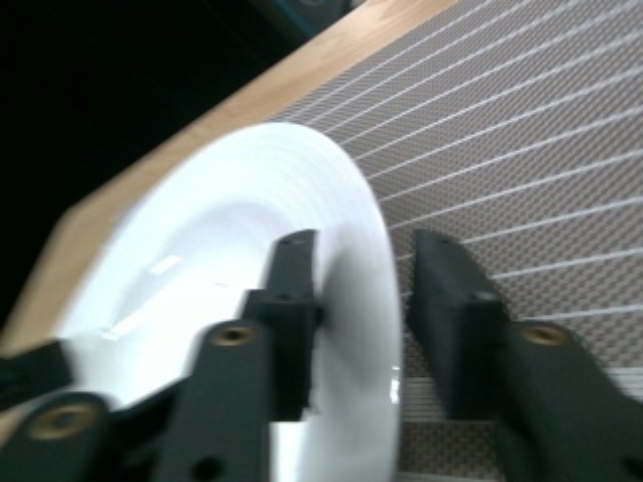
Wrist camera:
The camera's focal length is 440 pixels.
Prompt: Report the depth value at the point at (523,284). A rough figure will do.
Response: I'd say 11 centimeters.

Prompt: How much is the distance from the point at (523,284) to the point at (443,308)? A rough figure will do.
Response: They're about 4 centimeters apart.

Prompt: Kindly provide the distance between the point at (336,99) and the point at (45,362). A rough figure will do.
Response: Close to 18 centimeters.

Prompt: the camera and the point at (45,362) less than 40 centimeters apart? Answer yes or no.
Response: Yes.

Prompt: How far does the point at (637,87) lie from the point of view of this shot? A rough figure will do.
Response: Roughly 11 centimeters.

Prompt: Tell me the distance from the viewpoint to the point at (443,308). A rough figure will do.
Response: Depth: 8 centimeters.

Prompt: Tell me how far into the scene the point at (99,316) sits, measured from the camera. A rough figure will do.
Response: The point at (99,316) sits about 21 centimeters away.

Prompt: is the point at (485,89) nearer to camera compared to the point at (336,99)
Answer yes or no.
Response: Yes.

